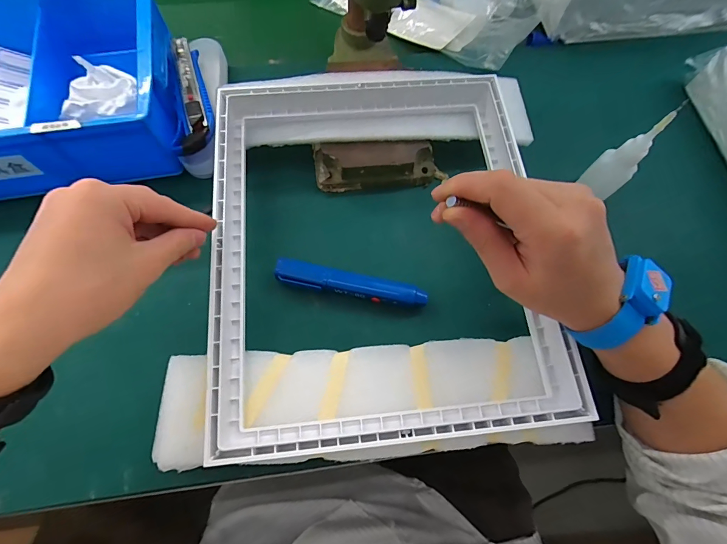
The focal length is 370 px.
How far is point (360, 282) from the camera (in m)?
0.341
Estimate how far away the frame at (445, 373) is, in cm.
31.8
